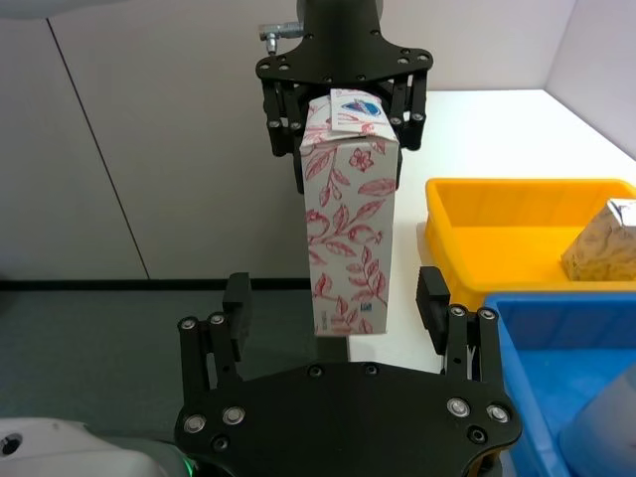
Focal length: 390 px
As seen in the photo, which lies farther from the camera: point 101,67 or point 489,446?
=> point 101,67
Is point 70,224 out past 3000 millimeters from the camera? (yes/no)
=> no
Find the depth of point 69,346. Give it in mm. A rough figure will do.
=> roughly 1103 millimeters
